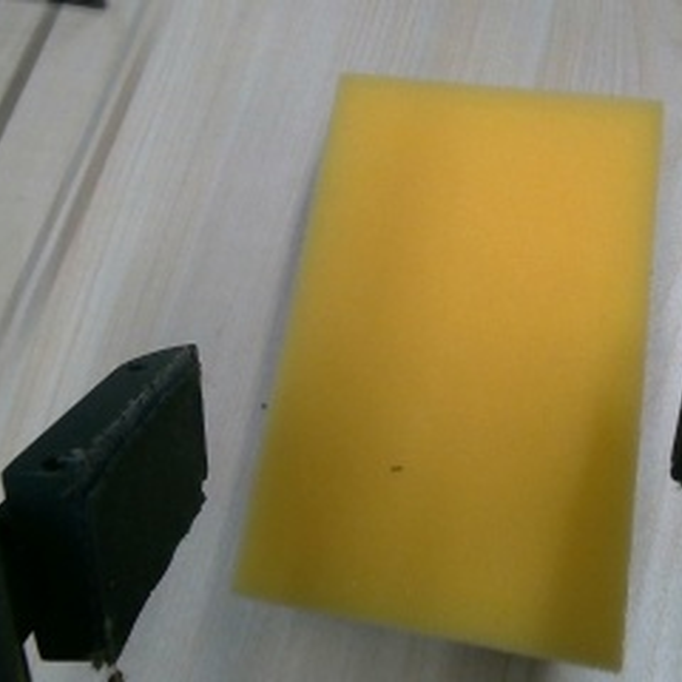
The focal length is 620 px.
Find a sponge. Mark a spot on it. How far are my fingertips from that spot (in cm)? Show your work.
Where the fingertips would meet: pixel (439, 382), depth ≈ 11.4 cm
Sponge: pixel (441, 507), depth ≈ 11.1 cm
Forward = object depth − fingertip depth = 11.1 − 11.4 = -0.3 cm
Right of the fingertips ≈ 0.0 cm
Down from the fingertips ≈ 2.2 cm
Total distance = √(forward² + right² + down²) = √((-0.3)² + 0.0² + 2.2²) = 2.2 cm
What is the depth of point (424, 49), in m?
0.174
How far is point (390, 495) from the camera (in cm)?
11.2
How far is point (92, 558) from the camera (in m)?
0.066
